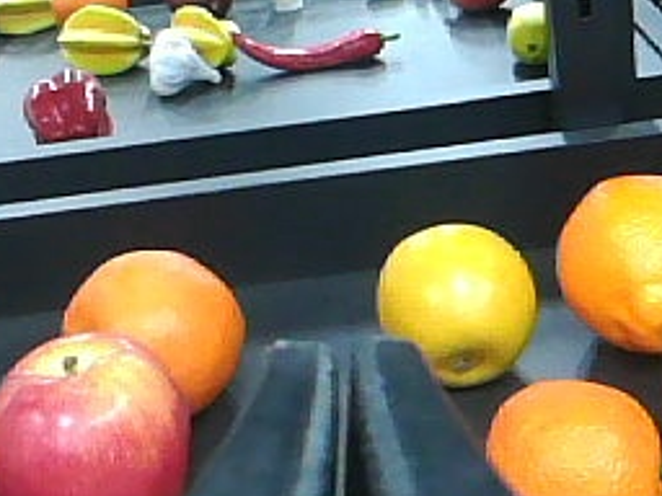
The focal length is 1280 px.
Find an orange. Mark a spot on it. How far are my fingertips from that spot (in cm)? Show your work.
Where the fingertips would meet: pixel (357, 438), depth ~ 12.0 cm
Orange: pixel (171, 324), depth ~ 65.6 cm
Ahead = object depth - fingertip depth = 65.6 - 12.0 = 53.6 cm
Right of the fingertips ~ -9.5 cm
Down from the fingertips ~ 7.5 cm
Straight-line distance = sqrt(ahead**2 + right**2 + down**2) = sqrt(53.6**2 + (-9.5)**2 + 7.5**2) = 54.9 cm
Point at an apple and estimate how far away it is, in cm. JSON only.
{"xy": [84, 440], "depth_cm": 55.9}
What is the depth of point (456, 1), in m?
1.39
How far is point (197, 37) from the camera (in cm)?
125.6
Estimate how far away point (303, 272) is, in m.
0.84
